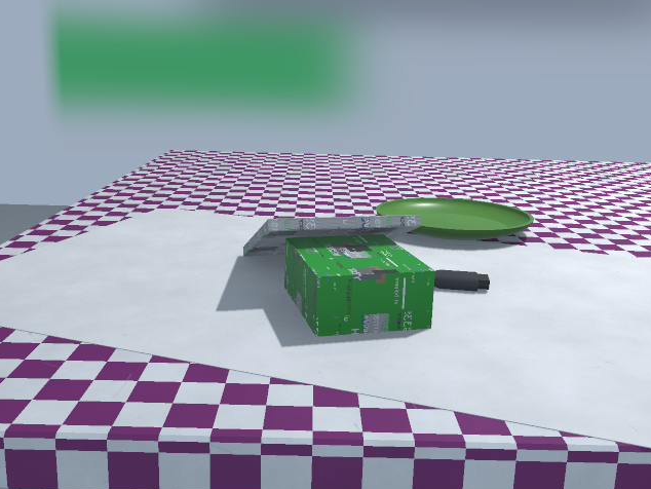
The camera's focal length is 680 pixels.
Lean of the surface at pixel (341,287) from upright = 0°
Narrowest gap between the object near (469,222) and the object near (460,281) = 11 cm
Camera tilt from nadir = 75°
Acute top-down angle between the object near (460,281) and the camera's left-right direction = 8°
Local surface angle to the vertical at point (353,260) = 90°
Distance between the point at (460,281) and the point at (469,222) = 23 cm
